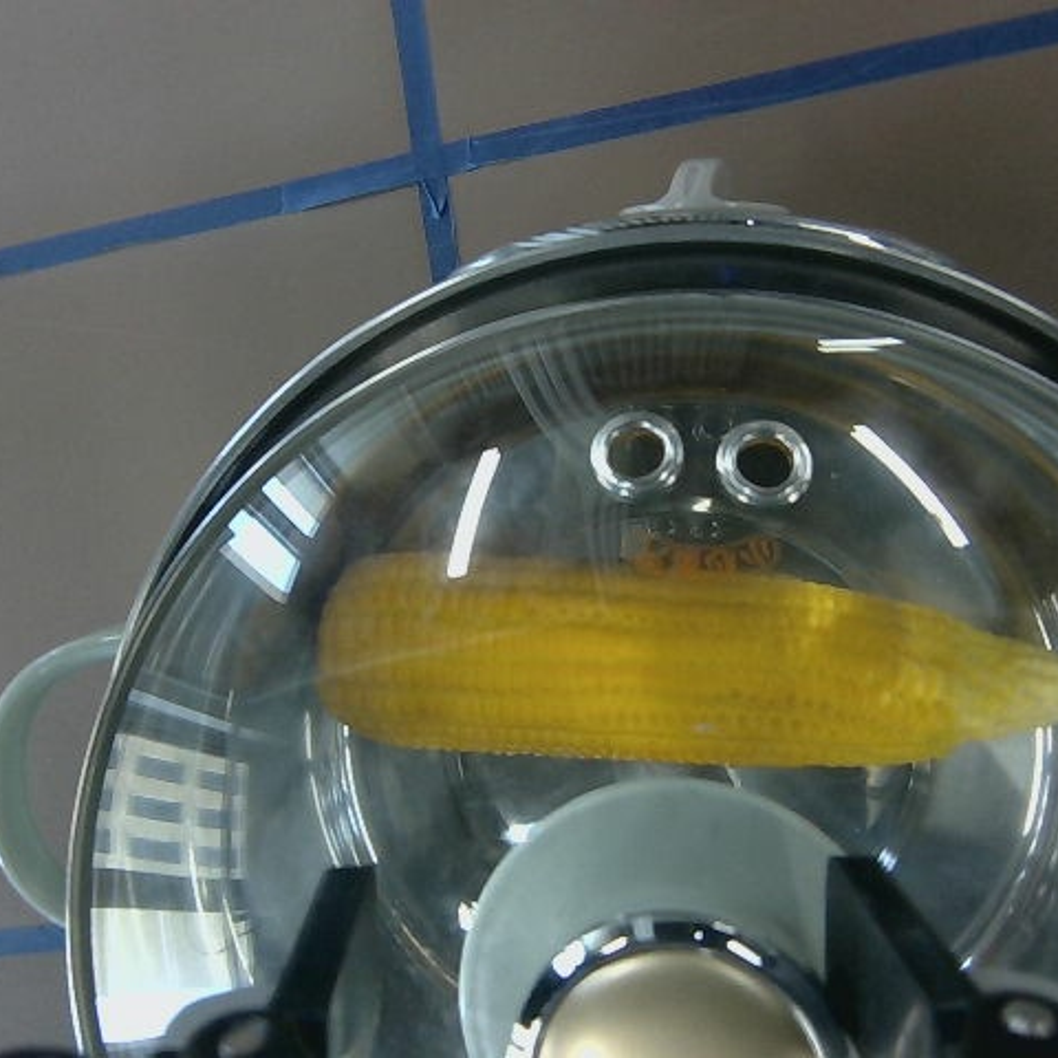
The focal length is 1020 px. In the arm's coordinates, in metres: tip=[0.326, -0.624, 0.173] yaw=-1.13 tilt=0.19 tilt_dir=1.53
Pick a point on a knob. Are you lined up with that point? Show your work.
Knob: at (668, 1012)
Spot straight below the gripper: (595, 905)
Gap right in the picture ~ 0.012 m
Gap up in the picture ~ -0.006 m
Picture right, in the arm's axes = (cos(yaw), sin(yaw)) = (cos(-1.13), sin(-1.13)) = (0.427, -0.904)
Picture up, in the arm's axes = (-sin(yaw), cos(yaw)) = (0.904, 0.427)
Move = gap right * picture right + gap up * picture up = 0.012 * (0.427, -0.904) + (-0.006) * (0.904, 0.427) = (0.000, -0.013) m
New position = tip + move = (0.326, -0.624) + (0.000, -0.013) = (0.326, -0.637) m
Length of the move = sqrt(0.000**2 + (-0.013)**2) = 0.013 m
Lined up (within 0.02 m)? 0.013 < 0.02, so yes
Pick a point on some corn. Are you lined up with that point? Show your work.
Corn: at (693, 662)
Spot straight below the gripper: (595, 905)
Gap right in the picture ~ 0.015 m
Gap up in the picture ~ 0.028 m
Picture right, in the arm's axes = (cos(yaw), sin(yaw)) = (cos(-1.13), sin(-1.13)) = (0.427, -0.904)
Picture up, in the arm's axes = (-sin(yaw), cos(yaw)) = (0.904, 0.427)
Move = gap right * picture right + gap up * picture up = 0.015 * (0.427, -0.904) + 0.028 * (0.904, 0.427) = (0.032, -0.002) m
New position = tip + move = (0.326, -0.624) + (0.032, -0.002) = (0.358, -0.626) m
Length of the move = sqrt(0.032**2 + (-0.002)**2) = 0.032 m
Lined up (within 0.02 m)? 0.032 >= 0.02, so no
